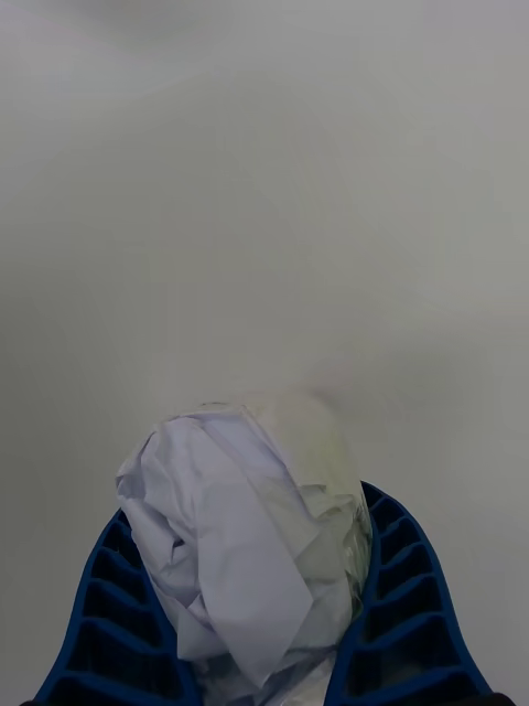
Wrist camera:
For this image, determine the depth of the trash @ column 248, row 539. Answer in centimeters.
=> 8.2cm
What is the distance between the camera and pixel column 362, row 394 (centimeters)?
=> 19.0cm
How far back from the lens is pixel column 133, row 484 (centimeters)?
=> 10.1cm
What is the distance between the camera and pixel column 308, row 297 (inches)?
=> 7.7in
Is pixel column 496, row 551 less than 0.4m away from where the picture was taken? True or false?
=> True
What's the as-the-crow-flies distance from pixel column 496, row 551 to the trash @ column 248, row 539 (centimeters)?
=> 15.2cm
